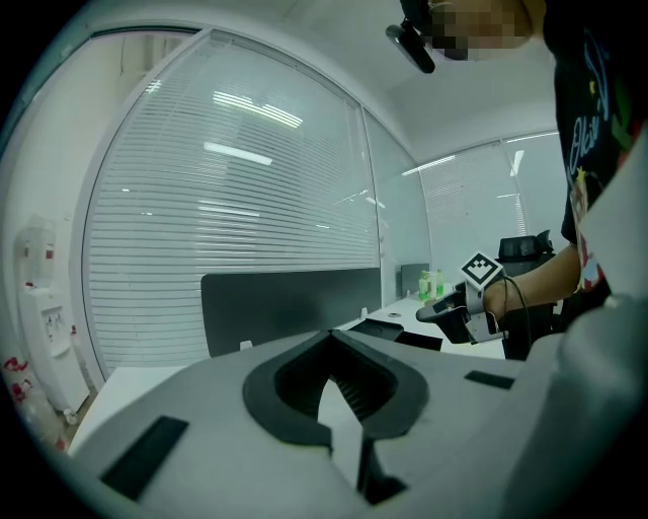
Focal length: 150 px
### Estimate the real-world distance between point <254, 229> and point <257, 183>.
roughly 16.2 cm

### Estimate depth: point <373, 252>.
roughly 85.8 cm

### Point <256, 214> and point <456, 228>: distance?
roughly 208.2 cm

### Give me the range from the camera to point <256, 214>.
roughly 46.1 cm

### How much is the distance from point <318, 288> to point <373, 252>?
roughly 44.7 cm

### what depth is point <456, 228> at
roughly 150.8 cm

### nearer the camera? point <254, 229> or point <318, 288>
point <254, 229>

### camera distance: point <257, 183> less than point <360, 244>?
yes

